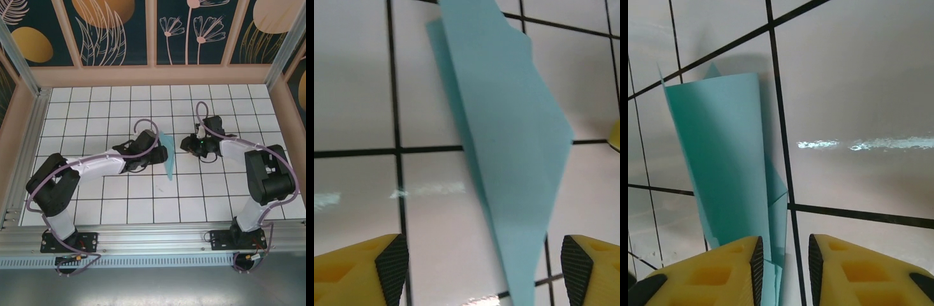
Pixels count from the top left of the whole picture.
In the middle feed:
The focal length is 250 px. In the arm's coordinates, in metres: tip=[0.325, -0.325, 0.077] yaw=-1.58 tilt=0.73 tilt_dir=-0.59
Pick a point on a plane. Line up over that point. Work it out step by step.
Plane: pixel (508, 147)
Going straight down, the gripper lands at: (435, 223)
Gap right in the image ≈ 0.052 m
Gap up in the image ≈ 0.051 m
Image right, in the arm's axes = (cos(yaw), sin(yaw)) = (cos(-1.58), sin(-1.58)) = (-0.009, -1.000)
Image up, in the arm's axes = (-sin(yaw), cos(yaw)) = (1.000, -0.009)
Move = gap right × image right + gap up × image up = 0.052 × (-0.009, -1.000) + 0.051 × (1.000, -0.009) = (0.051, -0.052) m
Target = tip + move = (0.325, -0.325) + (0.051, -0.052) = (0.376, -0.377) m
Length of the move = √(0.051² + (-0.052)²) = 0.073 m
Already lined up (within 0.02 m)? 0.073 ≥ 0.02, so no
